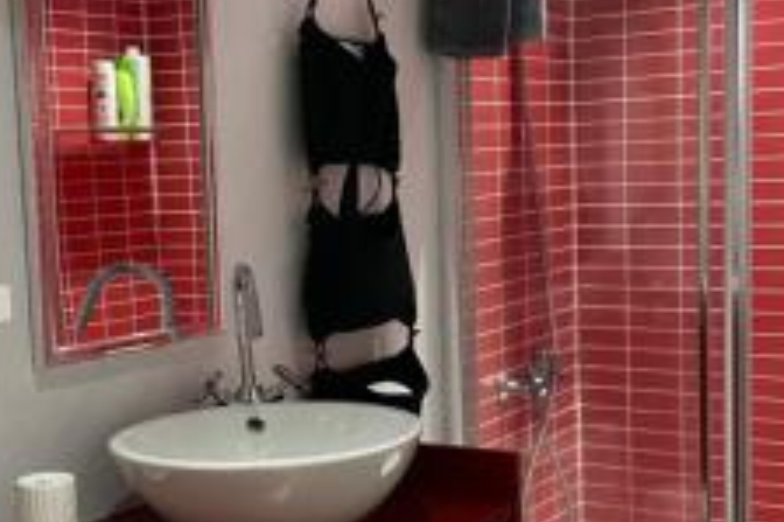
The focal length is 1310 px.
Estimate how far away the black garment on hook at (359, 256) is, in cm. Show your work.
Opposite edges: (351, 169), (351, 333)
Real size ≈ 30.4 cm
Size in the image = 333 − 169 = 164 px
Depth = focal length × real size / size in the image = 1310 × 30.4 / 164 = 242.8 cm
